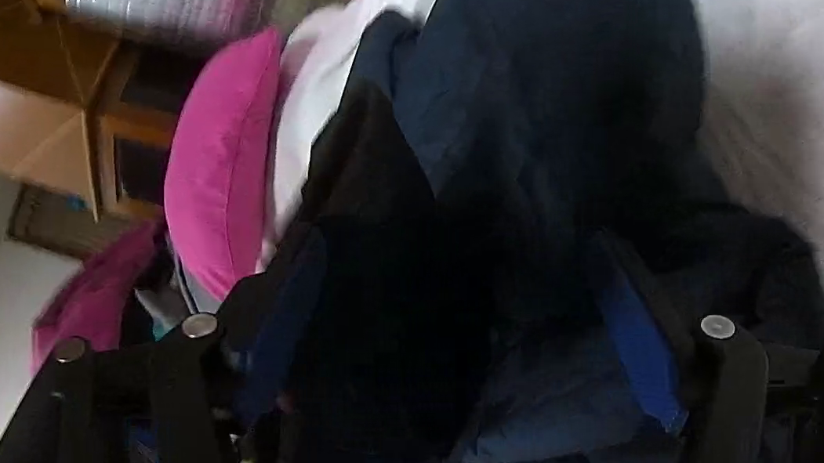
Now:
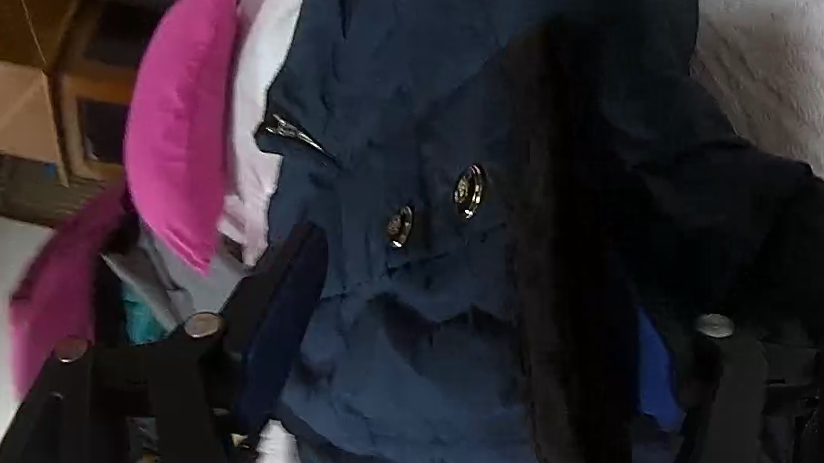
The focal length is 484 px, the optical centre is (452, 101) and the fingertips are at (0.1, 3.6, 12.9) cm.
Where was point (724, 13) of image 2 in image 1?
[731, 89]
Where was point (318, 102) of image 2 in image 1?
[364, 158]
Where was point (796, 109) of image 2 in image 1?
[789, 169]
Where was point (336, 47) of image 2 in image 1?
[384, 109]
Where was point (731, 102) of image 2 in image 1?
[733, 164]
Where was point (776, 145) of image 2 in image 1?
[769, 200]
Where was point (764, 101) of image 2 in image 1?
[763, 162]
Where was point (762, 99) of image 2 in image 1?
[761, 160]
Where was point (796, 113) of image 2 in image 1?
[788, 172]
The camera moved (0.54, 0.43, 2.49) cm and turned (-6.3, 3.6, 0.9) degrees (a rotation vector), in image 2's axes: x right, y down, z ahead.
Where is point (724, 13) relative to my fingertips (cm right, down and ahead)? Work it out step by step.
Same point in image 1: (731, 89)
Lens distortion: too large to triangulate
Estimated depth ~ 13.2 cm
Right of the camera ~ 8.5 cm
Down from the camera ~ -2.7 cm
Offset = (right, down, depth) - fingertips = (8.5, -2.7, 13.2) - (0.1, 3.6, 12.9) = (8.4, -6.3, 0.3) cm
If I closed now, would that point be between the fingertips? no
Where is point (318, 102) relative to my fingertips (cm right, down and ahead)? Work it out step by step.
Same point in image 1: (364, 158)
Lens distortion: too large to triangulate
Estimated depth ~ 29.8 cm
Right of the camera ~ -8.5 cm
Down from the camera ~ 0.1 cm
Offset = (right, down, depth) - fingertips = (-8.5, 0.1, 29.8) - (0.1, 3.6, 12.9) = (-8.6, -3.5, 16.9) cm
If I closed now, would that point be between the fingertips? no
